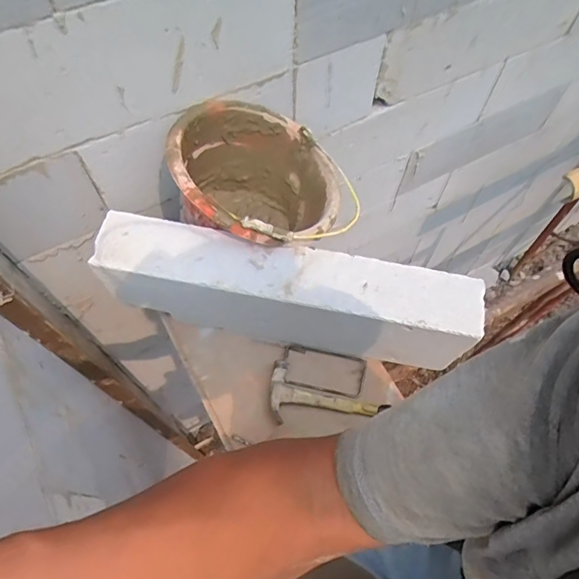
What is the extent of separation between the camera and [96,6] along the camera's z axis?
0.571m

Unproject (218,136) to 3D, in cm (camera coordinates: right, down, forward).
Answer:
(-12.5, -26.8, 81.7)

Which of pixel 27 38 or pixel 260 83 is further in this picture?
pixel 260 83

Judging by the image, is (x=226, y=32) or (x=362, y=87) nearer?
(x=226, y=32)

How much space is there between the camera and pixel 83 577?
0.759 feet

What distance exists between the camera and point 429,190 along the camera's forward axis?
58.24 inches

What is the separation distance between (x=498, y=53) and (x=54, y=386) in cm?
112.9

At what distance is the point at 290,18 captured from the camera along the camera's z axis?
2.390 feet

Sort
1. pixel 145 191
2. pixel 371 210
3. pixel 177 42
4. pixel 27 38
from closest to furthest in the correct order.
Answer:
1. pixel 27 38
2. pixel 177 42
3. pixel 145 191
4. pixel 371 210

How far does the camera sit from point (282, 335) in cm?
82.4

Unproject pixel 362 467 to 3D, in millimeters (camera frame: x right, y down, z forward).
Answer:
(42, 104, 272)

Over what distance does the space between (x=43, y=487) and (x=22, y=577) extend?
0.392 metres

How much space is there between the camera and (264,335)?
837 millimetres

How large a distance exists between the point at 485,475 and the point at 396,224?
55.38 inches

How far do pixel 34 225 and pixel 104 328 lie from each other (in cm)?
41.8

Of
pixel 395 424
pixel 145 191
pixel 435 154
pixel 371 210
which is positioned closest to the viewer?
pixel 395 424

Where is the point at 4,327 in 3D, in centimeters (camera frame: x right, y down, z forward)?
(-40.7, 5.4, 66.7)

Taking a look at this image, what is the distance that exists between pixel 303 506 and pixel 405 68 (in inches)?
34.92

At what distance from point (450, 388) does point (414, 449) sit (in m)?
0.041

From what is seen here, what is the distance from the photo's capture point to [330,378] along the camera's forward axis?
83.2 centimetres

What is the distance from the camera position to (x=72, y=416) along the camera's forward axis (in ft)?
2.535

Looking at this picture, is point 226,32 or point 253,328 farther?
point 253,328

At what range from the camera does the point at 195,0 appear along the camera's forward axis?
2.075ft
